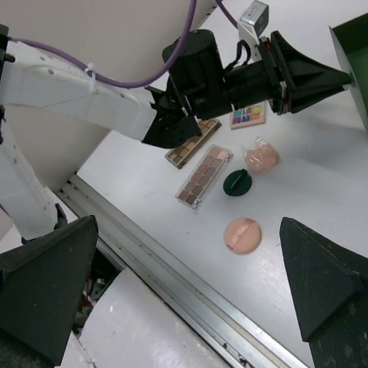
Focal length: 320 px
Does the pink compact at (242,235) measure less than 10cm from side to side? Return a boolean. true
need width of the dark-green compact at (238,182)
Answer in a sentence. The dark-green compact at (238,182) is approximately 5.3cm in width.
The pink compact at (242,235) and the small multicolour palette at (247,115): distance? Answer in a sentence. As the crow flies, the pink compact at (242,235) to the small multicolour palette at (247,115) is 25.2cm.
